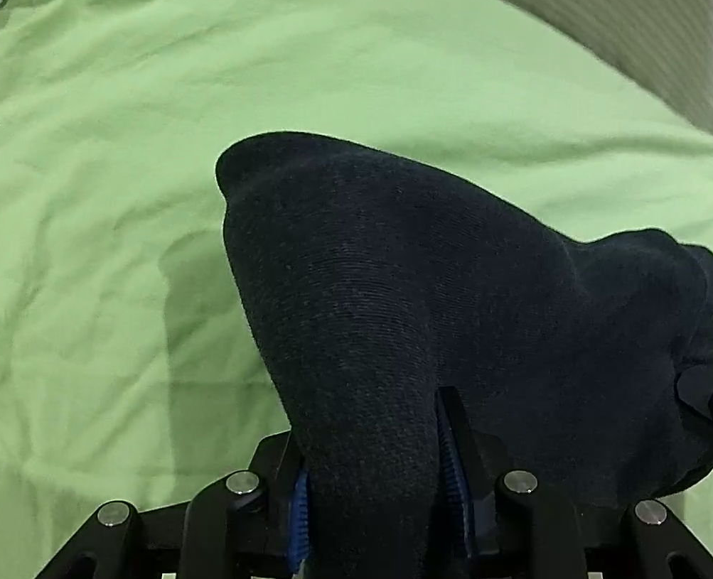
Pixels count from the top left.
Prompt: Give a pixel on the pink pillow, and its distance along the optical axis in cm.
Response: No pink pillow in this image

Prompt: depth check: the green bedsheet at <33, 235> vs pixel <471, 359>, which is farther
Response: The green bedsheet at <33, 235>

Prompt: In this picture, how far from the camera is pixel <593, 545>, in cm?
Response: ~6.2 centimetres

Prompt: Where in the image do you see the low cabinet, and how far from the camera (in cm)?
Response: Not found

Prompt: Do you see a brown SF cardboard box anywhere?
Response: No

